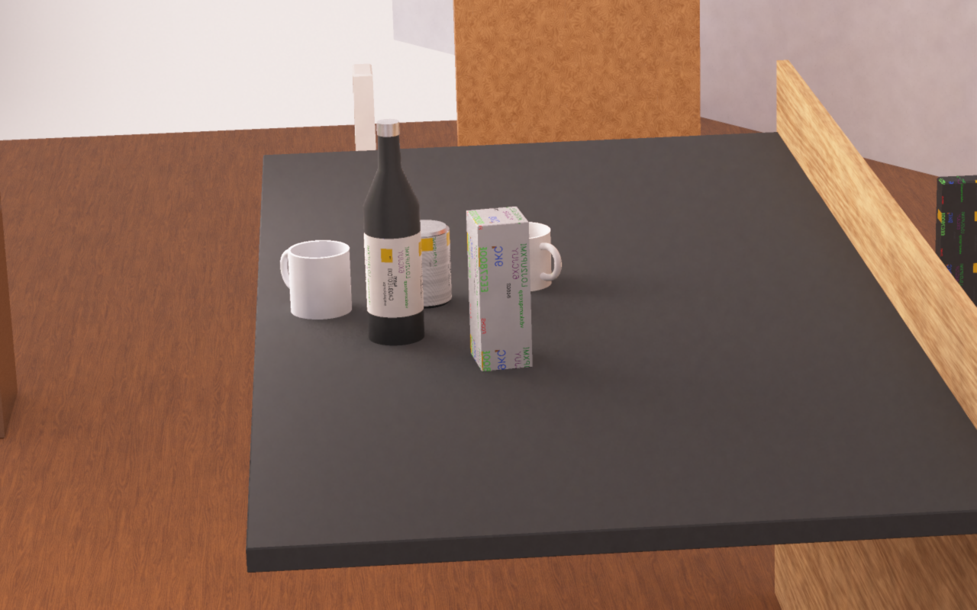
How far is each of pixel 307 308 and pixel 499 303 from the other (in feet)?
1.191

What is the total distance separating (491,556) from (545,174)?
1.510 metres

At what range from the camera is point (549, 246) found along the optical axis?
387.3 centimetres

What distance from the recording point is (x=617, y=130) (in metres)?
6.694

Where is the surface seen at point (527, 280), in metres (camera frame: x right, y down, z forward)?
(0.051, -0.032, 3.555)

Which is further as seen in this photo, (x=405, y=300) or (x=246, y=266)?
(x=246, y=266)

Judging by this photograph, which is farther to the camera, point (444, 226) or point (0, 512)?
point (0, 512)

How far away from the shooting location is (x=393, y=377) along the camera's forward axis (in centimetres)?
356.9

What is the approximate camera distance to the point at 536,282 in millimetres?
3900

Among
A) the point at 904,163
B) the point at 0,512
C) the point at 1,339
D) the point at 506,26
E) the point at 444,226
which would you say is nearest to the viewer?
the point at 444,226

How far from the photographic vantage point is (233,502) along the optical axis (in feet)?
17.964

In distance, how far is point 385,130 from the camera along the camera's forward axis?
362.2 centimetres

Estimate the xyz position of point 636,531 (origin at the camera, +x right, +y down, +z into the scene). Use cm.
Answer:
(16.6, 25.3, 307.0)

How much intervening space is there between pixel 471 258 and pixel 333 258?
0.279 metres

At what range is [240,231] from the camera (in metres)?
7.287

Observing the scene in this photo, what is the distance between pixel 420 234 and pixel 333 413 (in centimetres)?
43.8

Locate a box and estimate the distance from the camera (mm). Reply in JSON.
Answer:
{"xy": [499, 288], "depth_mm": 3551}

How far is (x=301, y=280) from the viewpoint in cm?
379.7
